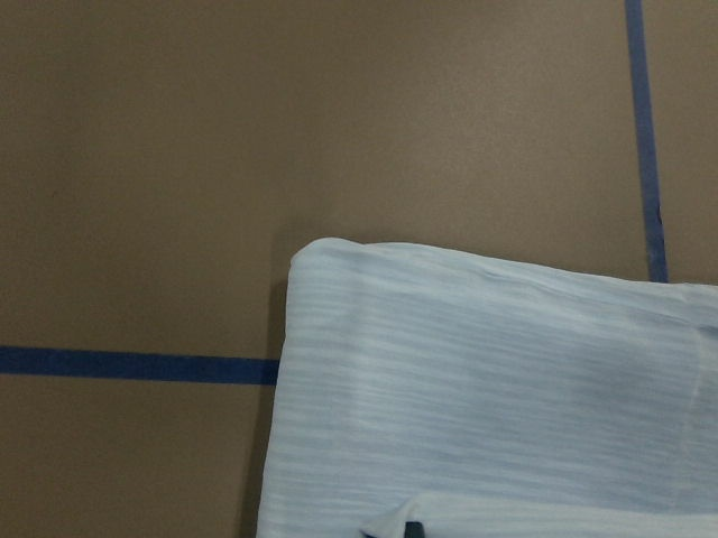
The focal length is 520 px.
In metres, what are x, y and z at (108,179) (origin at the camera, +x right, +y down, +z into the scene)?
(-0.100, -0.037, 0.207)

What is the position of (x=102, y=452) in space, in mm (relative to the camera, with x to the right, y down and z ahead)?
(-92, 64, 186)

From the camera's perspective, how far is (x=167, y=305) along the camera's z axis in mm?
202

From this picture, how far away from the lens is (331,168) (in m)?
0.23

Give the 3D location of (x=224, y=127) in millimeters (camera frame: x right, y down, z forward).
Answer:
(-57, -62, 223)

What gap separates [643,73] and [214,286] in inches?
9.35

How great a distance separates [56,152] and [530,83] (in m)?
0.21

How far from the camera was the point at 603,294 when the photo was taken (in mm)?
227

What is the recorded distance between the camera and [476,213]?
23.5 cm

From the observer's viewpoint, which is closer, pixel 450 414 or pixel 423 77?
pixel 450 414

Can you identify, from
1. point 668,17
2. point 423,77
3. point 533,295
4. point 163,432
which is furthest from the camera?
point 668,17

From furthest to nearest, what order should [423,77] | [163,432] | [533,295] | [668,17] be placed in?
[668,17] > [423,77] > [533,295] > [163,432]

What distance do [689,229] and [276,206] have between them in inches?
7.79

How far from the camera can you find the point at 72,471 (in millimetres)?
183

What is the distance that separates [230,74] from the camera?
228 mm

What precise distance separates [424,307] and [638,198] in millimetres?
126

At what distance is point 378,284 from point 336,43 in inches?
4.60

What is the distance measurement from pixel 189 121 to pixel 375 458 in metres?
0.16

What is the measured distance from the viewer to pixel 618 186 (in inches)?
9.83

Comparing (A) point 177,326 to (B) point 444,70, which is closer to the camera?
(A) point 177,326

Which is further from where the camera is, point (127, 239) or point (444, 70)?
point (444, 70)

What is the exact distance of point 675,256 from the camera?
248 mm

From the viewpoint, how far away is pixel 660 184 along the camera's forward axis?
0.836 ft
